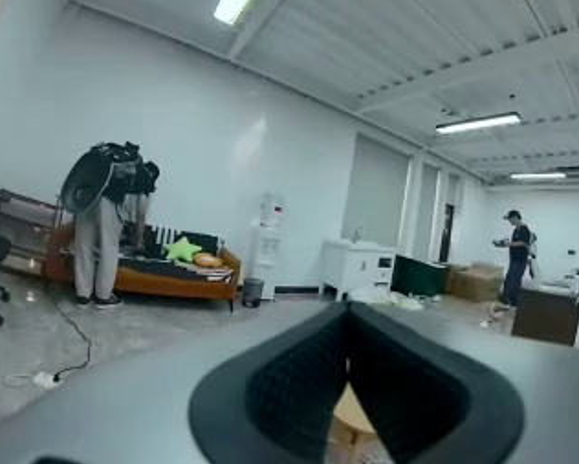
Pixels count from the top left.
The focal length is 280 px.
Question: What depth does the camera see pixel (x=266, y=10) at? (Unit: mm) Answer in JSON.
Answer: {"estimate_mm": 1810}

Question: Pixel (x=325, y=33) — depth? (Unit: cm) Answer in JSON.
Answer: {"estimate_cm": 220.0}

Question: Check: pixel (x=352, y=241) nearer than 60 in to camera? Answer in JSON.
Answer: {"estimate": false}

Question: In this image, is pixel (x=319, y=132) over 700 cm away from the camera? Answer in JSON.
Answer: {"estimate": false}

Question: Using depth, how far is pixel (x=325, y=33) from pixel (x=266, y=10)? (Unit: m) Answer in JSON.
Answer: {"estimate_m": 0.682}

